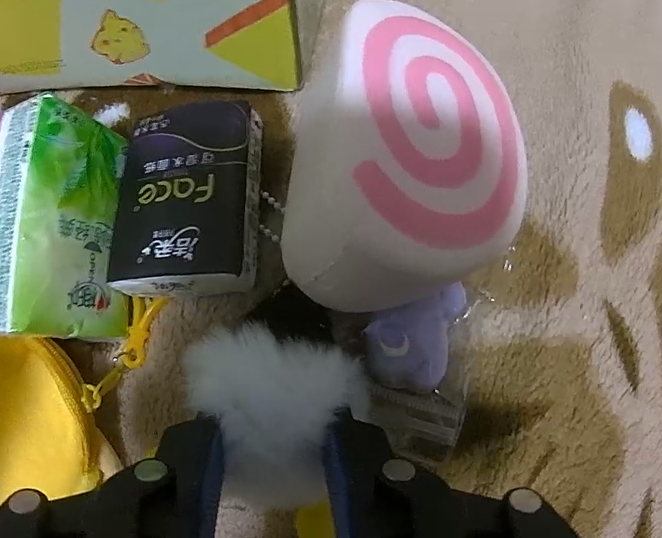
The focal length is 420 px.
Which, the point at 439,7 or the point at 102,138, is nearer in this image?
the point at 102,138

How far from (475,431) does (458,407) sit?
0.53 inches

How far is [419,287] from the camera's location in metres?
0.099

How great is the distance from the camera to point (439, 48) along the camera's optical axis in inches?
3.79

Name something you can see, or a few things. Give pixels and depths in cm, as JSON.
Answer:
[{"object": "pink-spiral cushion", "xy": [411, 157], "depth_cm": 8.1}, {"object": "small purple plush", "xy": [411, 334], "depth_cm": 12.9}, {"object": "white fluffy plush", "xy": [276, 383], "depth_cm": 9.5}]

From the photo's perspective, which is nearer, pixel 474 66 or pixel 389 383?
pixel 474 66

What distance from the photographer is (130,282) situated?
0.382ft

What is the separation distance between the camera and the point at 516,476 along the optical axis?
127 mm

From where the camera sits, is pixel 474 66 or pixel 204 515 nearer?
pixel 204 515

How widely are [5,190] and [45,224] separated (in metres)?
0.019

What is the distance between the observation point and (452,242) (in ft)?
0.274

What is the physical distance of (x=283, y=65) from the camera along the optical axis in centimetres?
13.2

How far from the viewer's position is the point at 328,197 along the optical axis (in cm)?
9.0

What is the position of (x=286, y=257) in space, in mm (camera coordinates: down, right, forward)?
(-3, -12, 116)

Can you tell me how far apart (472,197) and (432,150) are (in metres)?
0.013

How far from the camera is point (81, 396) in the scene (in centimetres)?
11.3

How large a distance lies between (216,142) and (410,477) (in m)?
0.109

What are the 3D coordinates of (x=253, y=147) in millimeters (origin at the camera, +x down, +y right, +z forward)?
(-39, -24, 131)
